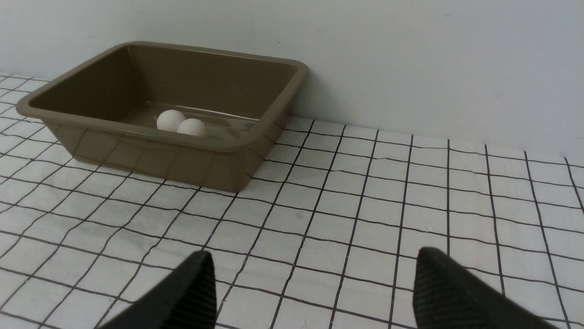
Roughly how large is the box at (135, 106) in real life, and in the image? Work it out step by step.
True size ≈ 32.2 cm
Endpoints: (31, 92), (282, 128)
Size in the image = √((282 − 31)² + (128 − 92)²) = 254 px
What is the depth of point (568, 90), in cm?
52.8
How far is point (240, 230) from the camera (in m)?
0.460
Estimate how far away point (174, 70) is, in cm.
63.8
